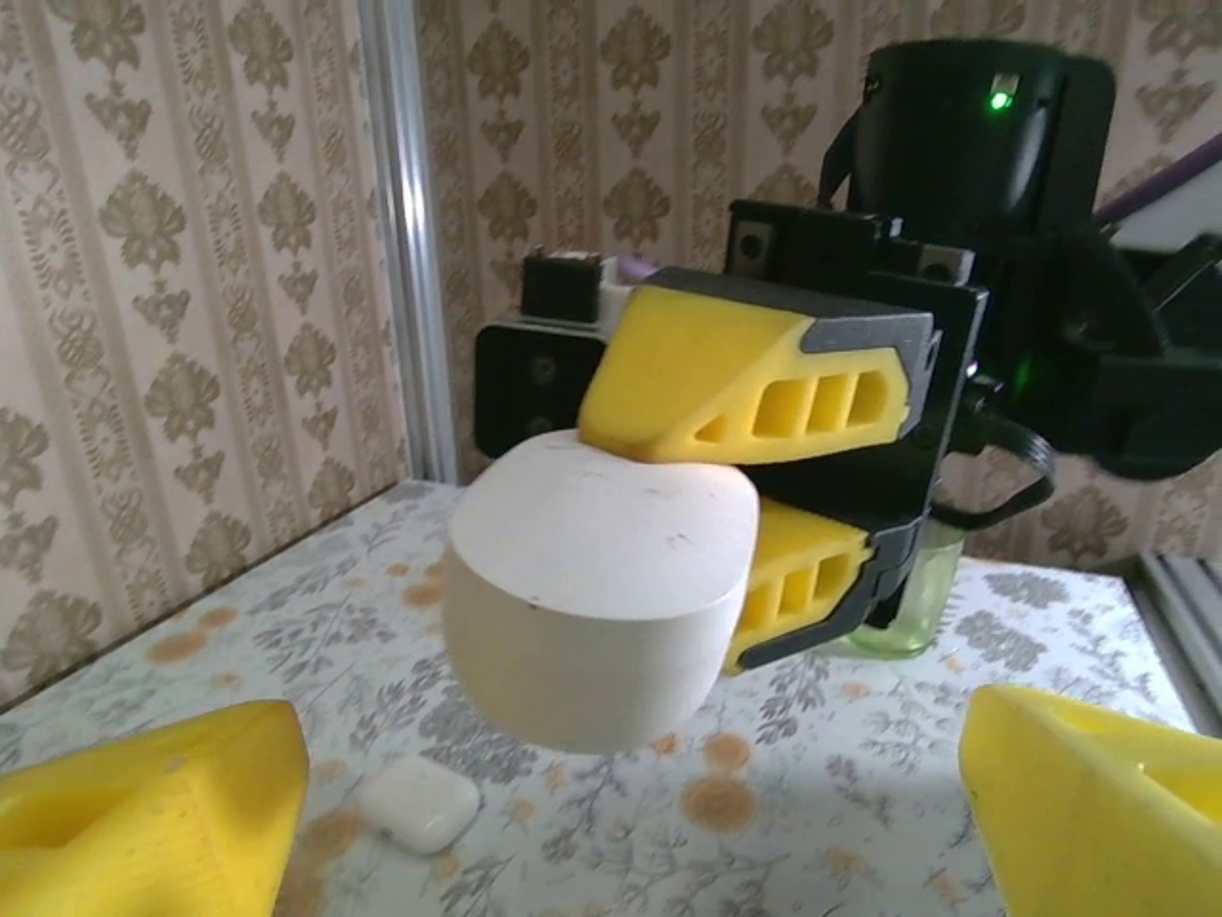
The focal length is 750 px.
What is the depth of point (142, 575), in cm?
57.4
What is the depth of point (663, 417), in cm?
11.5
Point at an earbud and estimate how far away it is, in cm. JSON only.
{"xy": [417, 803], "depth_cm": 37.6}
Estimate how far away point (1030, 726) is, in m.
0.079
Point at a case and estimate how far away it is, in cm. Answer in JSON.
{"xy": [602, 612], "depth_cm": 8.2}
